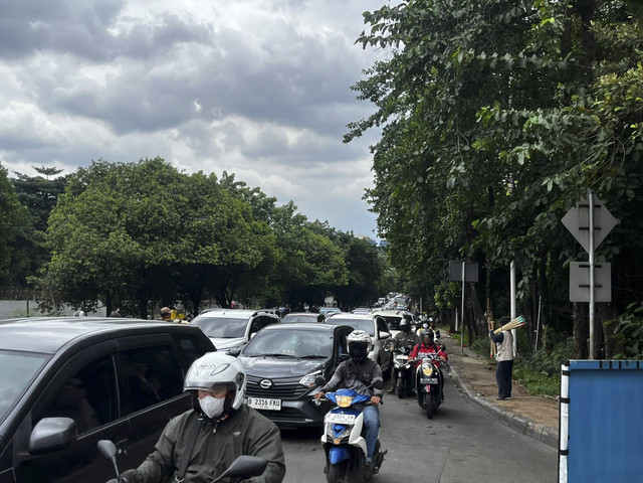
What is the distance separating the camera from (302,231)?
72.5m

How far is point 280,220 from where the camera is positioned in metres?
65.6

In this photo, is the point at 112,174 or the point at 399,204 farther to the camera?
the point at 112,174

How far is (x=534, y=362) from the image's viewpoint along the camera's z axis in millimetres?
17984

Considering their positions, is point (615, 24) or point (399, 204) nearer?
point (615, 24)

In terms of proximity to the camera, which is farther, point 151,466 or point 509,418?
point 509,418

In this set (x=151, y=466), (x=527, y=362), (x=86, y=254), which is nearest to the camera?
(x=151, y=466)

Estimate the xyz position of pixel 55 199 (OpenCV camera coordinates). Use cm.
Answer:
(-2471, -388, 5944)

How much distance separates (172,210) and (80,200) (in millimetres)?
5424

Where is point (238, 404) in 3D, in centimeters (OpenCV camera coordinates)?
(-40, 79, 311)

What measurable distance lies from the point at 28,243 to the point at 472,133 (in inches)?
1865

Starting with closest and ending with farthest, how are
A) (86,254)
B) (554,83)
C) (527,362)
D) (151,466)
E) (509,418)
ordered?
(151,466)
(509,418)
(554,83)
(527,362)
(86,254)

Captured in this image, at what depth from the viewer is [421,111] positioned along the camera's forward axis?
1258 centimetres

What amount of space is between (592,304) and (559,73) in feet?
15.3

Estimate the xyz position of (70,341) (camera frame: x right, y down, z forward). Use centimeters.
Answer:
(-155, 62, 394)

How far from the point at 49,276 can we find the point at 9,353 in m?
32.8

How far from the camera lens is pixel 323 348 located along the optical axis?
34.1ft

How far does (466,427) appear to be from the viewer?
10.6 meters

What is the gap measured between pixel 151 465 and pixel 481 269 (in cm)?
2637

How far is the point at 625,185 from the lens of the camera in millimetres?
9570

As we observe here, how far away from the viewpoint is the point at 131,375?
4391 millimetres

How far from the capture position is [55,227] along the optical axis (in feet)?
117

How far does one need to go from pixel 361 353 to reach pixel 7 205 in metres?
36.5
